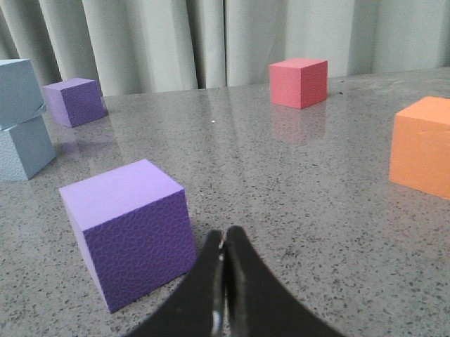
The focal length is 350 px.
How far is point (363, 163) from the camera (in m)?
0.341
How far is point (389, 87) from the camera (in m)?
0.568
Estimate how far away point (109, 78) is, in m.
0.697
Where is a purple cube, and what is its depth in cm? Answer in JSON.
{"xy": [127, 212], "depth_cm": 19.1}
